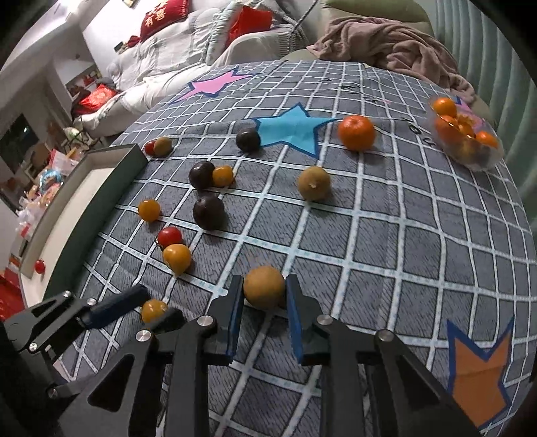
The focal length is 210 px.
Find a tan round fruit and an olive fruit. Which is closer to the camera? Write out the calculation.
Tan round fruit: at (263, 291), depth ≈ 10.7 cm
Olive fruit: at (313, 183), depth ≈ 14.6 cm
Compare the depths: 10.7 < 14.6
Answer: tan round fruit
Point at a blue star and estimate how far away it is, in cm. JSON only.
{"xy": [294, 129], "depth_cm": 21.4}
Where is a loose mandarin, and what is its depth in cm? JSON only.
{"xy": [356, 132], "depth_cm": 16.5}
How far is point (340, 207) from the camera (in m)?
0.154
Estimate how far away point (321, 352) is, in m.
0.065
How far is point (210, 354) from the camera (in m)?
0.066
